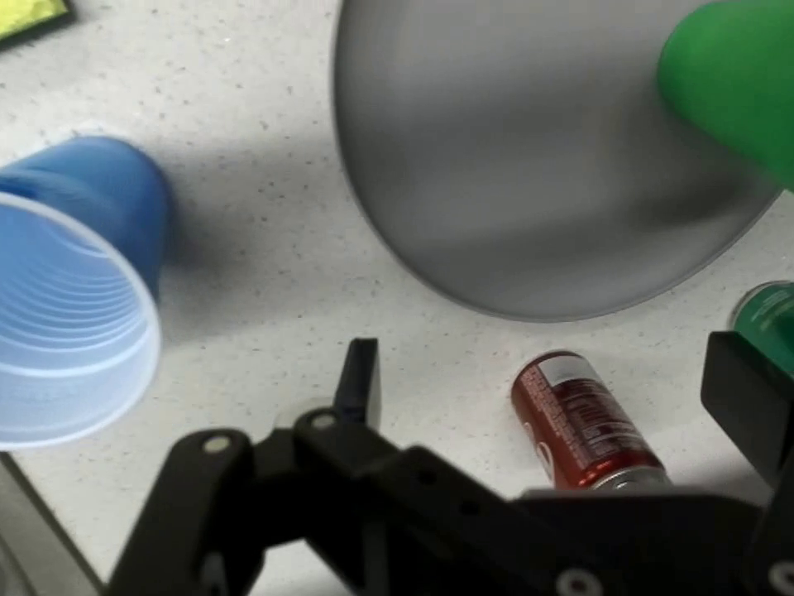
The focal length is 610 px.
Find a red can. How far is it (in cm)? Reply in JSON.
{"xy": [594, 452], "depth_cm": 31.7}
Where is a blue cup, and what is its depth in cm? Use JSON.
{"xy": [28, 245], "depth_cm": 24.9}
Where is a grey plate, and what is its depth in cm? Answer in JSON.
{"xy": [553, 201], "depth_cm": 33.2}
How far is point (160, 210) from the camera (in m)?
0.260
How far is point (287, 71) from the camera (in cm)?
27.4
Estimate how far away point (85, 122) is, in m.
0.269
